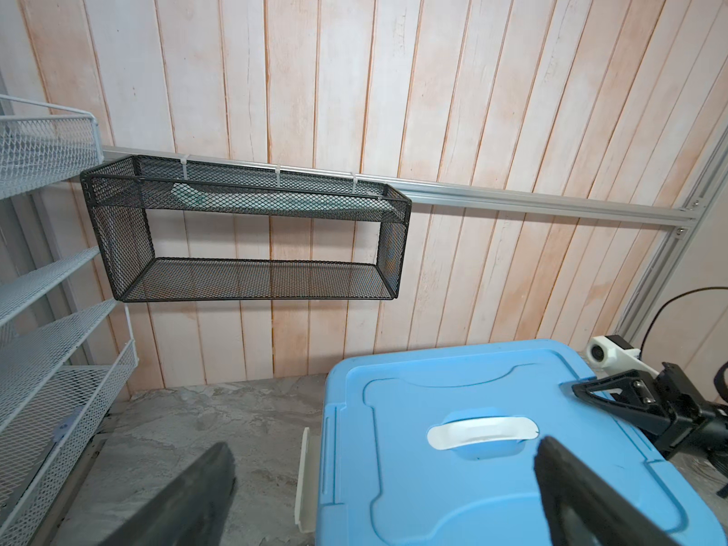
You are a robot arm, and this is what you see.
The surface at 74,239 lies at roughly 455 mm from the camera.
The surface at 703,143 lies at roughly 615 mm from the camera.
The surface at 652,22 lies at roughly 503 mm from the camera.
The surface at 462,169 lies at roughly 541 mm from the camera.
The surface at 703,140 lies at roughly 613 mm from the camera.
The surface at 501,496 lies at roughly 273 mm from the camera.
